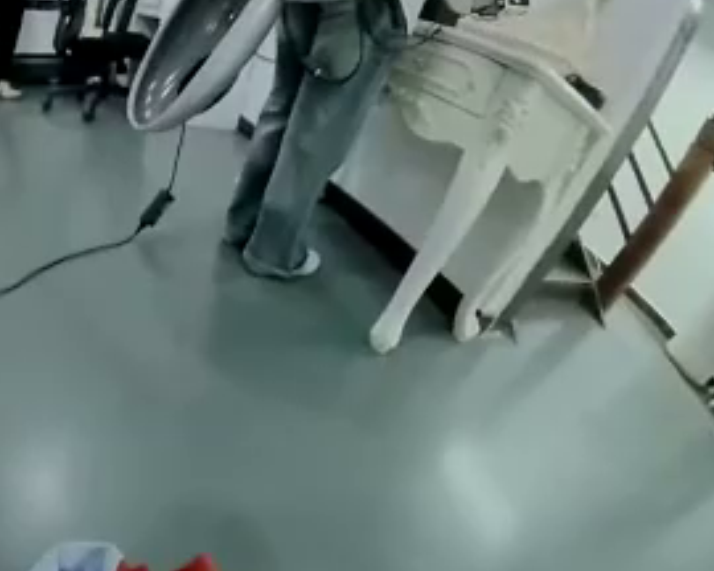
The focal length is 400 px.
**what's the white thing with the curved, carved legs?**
It's an ornate white table.

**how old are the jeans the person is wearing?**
can't tell from the photo

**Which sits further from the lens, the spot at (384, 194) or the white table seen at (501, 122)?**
The spot at (384, 194)

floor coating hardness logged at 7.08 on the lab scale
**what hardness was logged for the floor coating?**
7.08 on the lab scale

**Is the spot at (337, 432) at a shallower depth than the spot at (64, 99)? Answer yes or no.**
Yes

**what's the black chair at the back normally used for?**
sitting on

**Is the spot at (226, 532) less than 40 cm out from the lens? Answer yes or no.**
No

